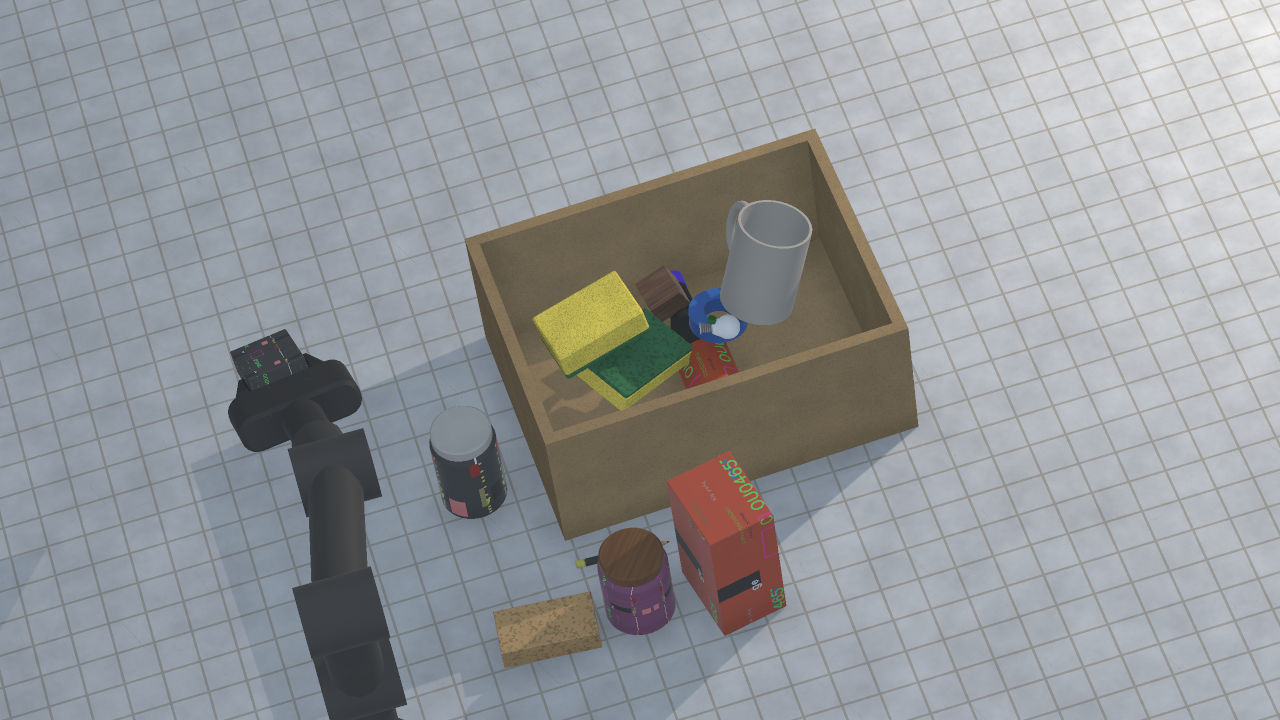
Query: Roughly how long would you say the box at pixel (547, 629) is?
Result: 0.3 feet
Query: For my lab report, what is the width of the jar at pixel (467, 462)?
Result: 0.2 feet
Query: Tell me how wide the box at pixel (547, 629) is.
Result: 0.2 feet
Query: Longest visible extent of the jar at pixel (467, 462)?
Result: 0.4 feet
Query: Looking at this photo, what's the depth of the box at pixel (547, 629)?
Result: 16.1 feet
